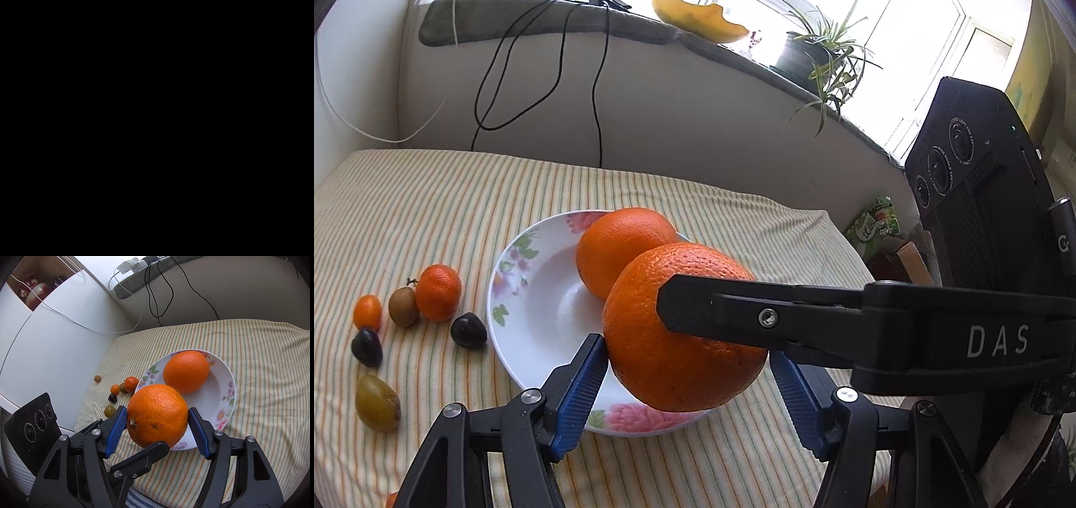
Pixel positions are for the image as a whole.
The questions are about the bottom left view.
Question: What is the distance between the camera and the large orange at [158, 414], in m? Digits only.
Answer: 0.101

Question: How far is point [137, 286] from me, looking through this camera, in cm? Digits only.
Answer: 36.8

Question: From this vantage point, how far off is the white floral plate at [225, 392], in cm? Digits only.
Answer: 15.3

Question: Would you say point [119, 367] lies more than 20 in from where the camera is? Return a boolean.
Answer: False

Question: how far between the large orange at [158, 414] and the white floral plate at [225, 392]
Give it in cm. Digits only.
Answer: 11.3

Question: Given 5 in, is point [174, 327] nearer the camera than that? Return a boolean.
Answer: False

